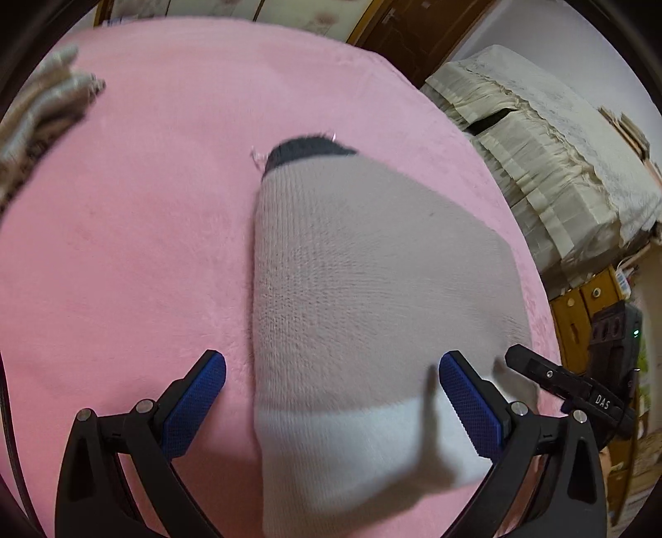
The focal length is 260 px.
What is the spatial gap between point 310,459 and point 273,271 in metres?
0.096

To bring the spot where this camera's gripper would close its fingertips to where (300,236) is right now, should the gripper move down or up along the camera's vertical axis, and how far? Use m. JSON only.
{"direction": "up", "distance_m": 0.059}

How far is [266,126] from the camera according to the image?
0.835 ft

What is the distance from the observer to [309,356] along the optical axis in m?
0.112

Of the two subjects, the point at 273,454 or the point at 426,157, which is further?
the point at 426,157

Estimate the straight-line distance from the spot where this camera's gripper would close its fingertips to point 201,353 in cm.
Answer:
7.6

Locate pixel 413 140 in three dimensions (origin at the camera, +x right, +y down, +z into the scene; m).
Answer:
(0.151, -0.256, 0.395)

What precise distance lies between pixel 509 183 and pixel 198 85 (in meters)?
1.137

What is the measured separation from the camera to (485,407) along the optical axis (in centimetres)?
7.1

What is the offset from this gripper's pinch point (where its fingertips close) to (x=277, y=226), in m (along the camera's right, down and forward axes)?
(-0.031, -0.067, 0.014)

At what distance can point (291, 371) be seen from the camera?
0.359ft

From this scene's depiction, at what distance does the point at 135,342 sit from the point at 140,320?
0.047ft

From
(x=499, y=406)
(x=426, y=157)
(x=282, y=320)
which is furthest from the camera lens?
(x=426, y=157)

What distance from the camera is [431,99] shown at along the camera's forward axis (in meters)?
1.260

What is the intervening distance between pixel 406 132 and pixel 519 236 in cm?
32.5

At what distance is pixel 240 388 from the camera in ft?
0.430

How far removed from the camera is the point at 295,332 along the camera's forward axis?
117mm

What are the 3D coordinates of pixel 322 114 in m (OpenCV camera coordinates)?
(-0.011, -0.247, 0.318)

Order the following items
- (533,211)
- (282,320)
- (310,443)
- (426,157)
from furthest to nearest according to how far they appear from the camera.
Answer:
(533,211) > (426,157) > (282,320) > (310,443)

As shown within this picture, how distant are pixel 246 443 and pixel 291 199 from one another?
14.9cm

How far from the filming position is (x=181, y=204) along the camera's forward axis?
167mm

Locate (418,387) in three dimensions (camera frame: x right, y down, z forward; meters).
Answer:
(0.046, 0.055, 0.118)

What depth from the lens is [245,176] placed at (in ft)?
0.681

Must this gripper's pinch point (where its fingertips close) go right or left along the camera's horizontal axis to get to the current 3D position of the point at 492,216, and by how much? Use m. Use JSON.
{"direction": "right", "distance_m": 0.298}

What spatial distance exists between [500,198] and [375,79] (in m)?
0.487

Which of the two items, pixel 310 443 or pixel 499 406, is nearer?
pixel 499 406

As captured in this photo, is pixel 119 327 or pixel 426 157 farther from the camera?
pixel 426 157
